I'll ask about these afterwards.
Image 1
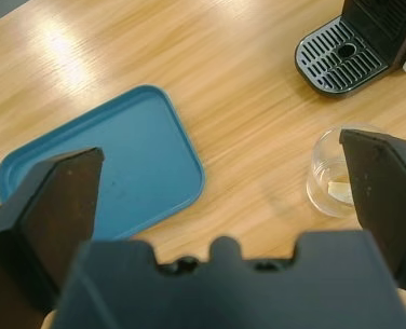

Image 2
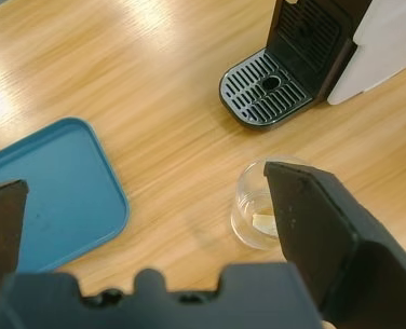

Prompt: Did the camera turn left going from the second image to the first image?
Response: yes

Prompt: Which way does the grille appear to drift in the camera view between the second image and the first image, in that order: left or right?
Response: right

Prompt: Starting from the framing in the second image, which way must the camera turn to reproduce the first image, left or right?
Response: left

